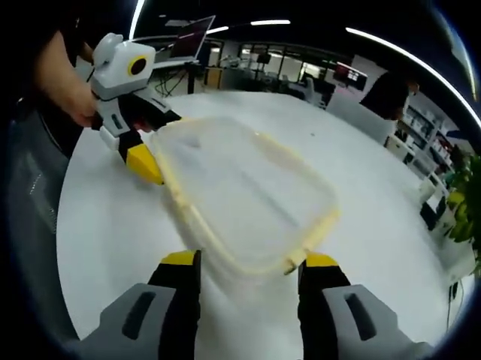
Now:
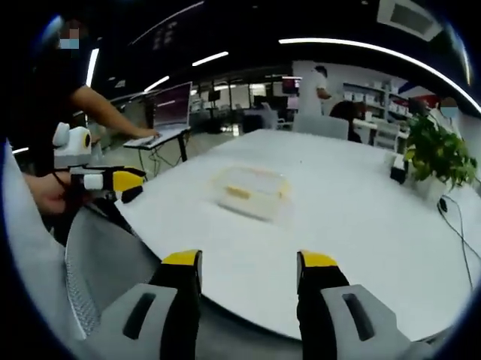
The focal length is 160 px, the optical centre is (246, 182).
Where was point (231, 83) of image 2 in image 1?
[286, 54]
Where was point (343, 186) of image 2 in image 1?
[359, 191]
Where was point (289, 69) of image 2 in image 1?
[348, 60]
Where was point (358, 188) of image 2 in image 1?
[379, 206]
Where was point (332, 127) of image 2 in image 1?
[371, 124]
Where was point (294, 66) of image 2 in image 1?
[354, 59]
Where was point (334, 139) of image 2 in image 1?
[368, 136]
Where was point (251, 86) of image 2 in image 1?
[305, 65]
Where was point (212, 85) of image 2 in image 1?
[266, 50]
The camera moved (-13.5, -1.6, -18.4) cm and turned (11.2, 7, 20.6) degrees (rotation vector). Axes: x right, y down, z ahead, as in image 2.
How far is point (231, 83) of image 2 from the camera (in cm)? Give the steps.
Same point in image 1: (286, 54)
Lens distortion: too large to triangulate
Estimated depth ~ 497.1 cm
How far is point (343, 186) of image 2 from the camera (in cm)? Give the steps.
Same point in image 1: (359, 191)
Lens distortion: too large to triangulate
Estimated depth ~ 45.6 cm
